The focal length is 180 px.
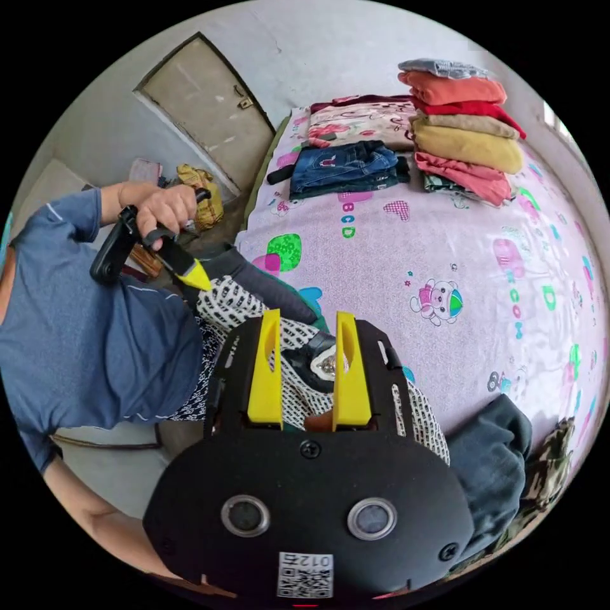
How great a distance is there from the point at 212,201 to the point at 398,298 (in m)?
2.70

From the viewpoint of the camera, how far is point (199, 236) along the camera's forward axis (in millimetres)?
2462

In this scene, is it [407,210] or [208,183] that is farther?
[208,183]

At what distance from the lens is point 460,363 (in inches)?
14.68

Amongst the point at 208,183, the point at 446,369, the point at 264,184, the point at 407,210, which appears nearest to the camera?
the point at 446,369

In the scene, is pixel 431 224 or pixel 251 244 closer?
pixel 431 224

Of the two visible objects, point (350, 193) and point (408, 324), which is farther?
point (350, 193)

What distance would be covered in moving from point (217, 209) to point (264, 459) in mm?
2933

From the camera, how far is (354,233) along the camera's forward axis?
0.56 metres

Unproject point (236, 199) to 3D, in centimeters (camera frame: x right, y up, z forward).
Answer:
(-112.4, 178.8, 240.6)

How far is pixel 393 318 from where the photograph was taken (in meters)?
0.47

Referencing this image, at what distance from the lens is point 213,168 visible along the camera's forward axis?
1.81 meters

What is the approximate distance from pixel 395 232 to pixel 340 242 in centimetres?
19.5

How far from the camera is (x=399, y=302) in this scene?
475 millimetres

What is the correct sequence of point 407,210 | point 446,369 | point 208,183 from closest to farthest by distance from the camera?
point 446,369, point 407,210, point 208,183

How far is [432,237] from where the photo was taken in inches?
19.14

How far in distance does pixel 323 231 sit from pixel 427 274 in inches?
14.85

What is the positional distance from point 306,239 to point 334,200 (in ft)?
0.77

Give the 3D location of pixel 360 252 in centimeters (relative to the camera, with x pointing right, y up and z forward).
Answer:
(17.1, 18.6, 53.1)

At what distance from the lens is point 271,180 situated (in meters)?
0.79

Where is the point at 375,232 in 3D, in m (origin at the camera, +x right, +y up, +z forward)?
(0.230, 0.262, 0.538)

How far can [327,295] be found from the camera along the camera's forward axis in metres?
0.53

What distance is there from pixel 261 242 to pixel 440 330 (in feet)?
2.34
